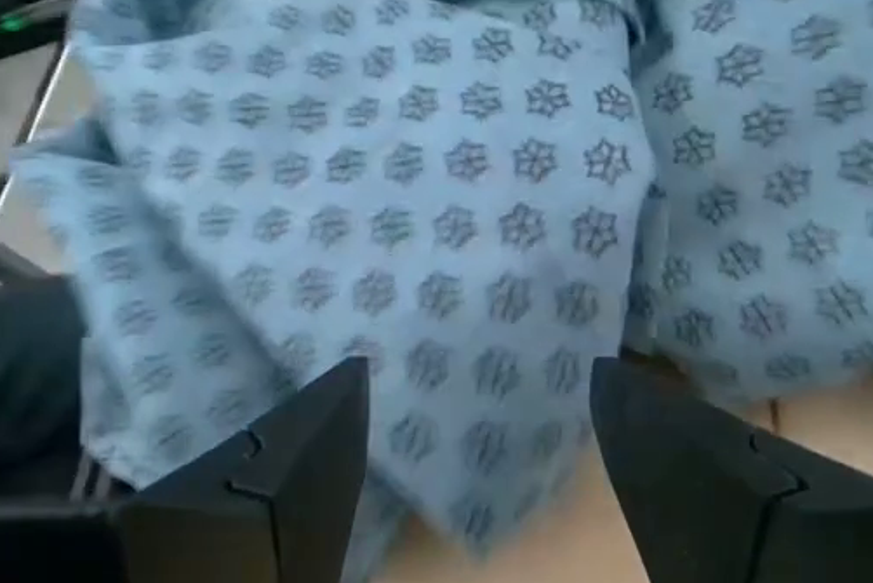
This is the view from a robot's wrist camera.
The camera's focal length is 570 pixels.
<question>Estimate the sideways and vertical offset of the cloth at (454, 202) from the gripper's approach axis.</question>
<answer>Shift 6 mm left and 29 mm up.</answer>
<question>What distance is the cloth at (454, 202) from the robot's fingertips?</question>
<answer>It measures 41 mm.</answer>
